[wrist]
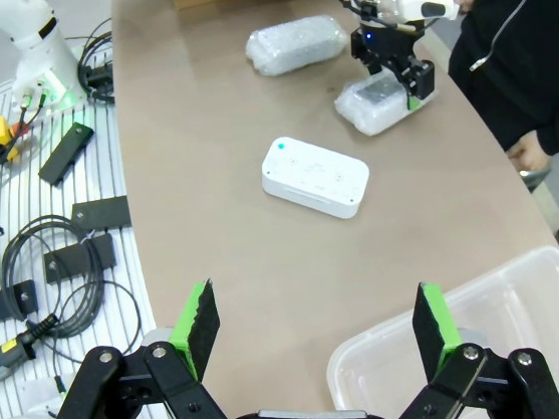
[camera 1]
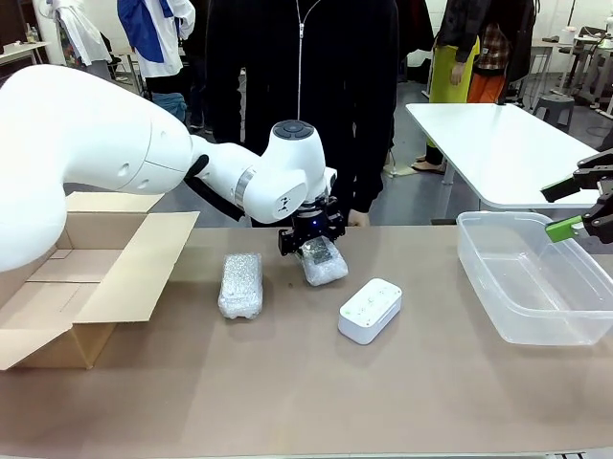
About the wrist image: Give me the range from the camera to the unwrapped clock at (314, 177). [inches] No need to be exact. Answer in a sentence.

From where the picture was taken, the unwrapped clock at (314, 177) is about 18 inches away.

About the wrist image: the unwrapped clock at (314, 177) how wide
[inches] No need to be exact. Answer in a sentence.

The real-world width of the unwrapped clock at (314, 177) is close to 3 inches.

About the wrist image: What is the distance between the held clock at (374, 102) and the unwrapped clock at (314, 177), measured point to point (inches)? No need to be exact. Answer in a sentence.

The held clock at (374, 102) and the unwrapped clock at (314, 177) sit about 6 inches from each other.

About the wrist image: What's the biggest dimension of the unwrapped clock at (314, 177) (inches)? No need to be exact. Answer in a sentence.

Taking its longest dimension, the unwrapped clock at (314, 177) measures about 5 inches.

